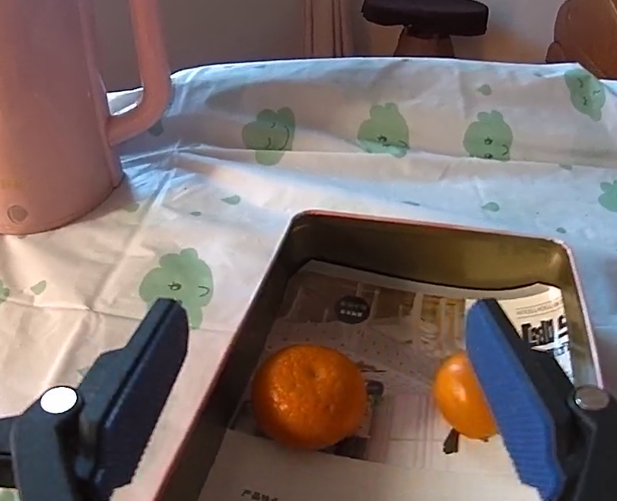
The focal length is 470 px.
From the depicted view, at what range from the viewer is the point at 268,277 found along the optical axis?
8.42 inches

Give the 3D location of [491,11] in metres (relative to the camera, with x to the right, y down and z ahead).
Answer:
(0.969, -1.231, 2.072)

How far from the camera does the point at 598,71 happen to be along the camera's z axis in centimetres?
126.2

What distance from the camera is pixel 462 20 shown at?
69.20 inches

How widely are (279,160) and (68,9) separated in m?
0.200

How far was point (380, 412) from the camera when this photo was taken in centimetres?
20.2

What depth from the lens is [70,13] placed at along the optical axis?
0.849 ft

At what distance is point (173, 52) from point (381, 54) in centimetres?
128.4

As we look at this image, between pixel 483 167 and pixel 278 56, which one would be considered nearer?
pixel 483 167

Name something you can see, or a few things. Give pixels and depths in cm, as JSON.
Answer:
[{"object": "cloud-print cloth", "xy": [414, 166], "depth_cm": 35.5}, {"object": "pink kettle", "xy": [41, 84], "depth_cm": 26.8}, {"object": "rough-skinned mandarin", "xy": [309, 396], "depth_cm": 17.1}, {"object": "shallow metal tin", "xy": [436, 232], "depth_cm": 23.6}]

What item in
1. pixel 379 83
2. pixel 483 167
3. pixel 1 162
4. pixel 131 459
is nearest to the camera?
pixel 131 459

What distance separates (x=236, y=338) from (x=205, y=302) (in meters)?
0.082

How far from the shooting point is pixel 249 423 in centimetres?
19.7

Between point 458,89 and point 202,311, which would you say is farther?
point 458,89

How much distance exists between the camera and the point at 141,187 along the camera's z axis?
0.357m

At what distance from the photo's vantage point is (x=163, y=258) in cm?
28.5

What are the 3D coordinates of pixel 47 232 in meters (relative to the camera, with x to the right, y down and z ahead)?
(-0.197, -0.008, 0.313)

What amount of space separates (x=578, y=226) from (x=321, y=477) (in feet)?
0.821
